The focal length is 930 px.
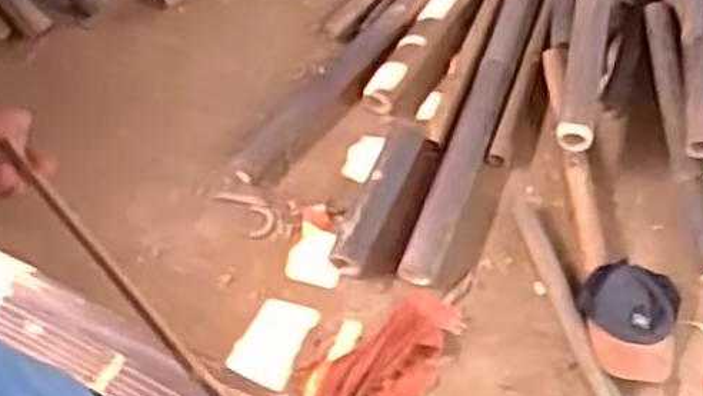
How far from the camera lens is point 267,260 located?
1.863 meters

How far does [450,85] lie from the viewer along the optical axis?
6.582 ft

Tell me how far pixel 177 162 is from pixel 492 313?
29.34 inches

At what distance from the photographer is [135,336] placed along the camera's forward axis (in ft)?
4.764

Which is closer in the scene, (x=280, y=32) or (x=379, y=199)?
(x=379, y=199)

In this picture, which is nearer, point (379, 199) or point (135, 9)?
point (379, 199)

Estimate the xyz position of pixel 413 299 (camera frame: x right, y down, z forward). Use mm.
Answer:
(120, 195, 1785)

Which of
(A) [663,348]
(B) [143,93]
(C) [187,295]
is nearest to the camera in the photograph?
(A) [663,348]

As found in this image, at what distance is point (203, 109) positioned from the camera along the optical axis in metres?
2.055

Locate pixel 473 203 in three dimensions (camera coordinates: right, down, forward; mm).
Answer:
(245, 11, 1861)

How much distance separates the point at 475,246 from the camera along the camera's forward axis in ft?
5.968

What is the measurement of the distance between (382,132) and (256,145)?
26.6 cm

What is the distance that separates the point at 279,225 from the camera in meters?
1.891

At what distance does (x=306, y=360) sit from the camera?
1759 mm

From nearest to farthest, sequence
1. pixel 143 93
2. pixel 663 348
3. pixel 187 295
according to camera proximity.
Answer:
1. pixel 663 348
2. pixel 187 295
3. pixel 143 93

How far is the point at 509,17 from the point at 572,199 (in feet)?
1.520

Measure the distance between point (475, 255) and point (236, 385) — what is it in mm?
601

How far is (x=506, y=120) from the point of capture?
1955 millimetres

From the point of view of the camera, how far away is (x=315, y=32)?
2.127 m

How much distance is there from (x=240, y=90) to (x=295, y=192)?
0.949 ft

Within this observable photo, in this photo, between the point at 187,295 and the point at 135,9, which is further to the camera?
the point at 135,9

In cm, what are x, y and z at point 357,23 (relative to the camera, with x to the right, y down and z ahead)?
(1.5, -39.7, 213.3)

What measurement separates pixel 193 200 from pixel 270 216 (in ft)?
0.591
